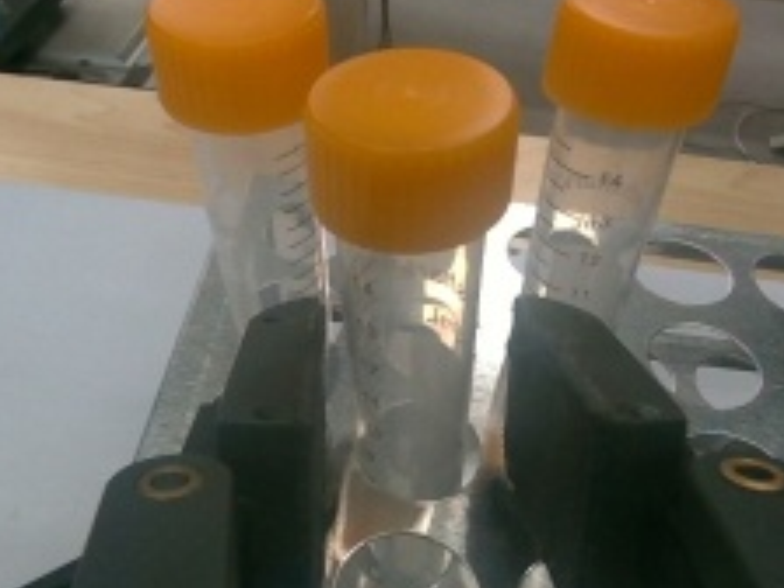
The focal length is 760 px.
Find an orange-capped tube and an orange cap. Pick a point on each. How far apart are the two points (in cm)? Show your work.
Orange-capped tube: at (411, 110), depth ≈ 7.0 cm
Orange cap: at (236, 19), depth ≈ 8.3 cm
Gap across the image ≈ 2.4 cm
Depth gap = 8.3 - 7.0 = 1.3 cm
Distance = √(gap across the image² + depth gap²) = √(2.4² + 1.3²) = 2.7 cm
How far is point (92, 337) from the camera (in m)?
0.219
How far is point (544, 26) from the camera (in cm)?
184.9
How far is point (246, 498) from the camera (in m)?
0.076
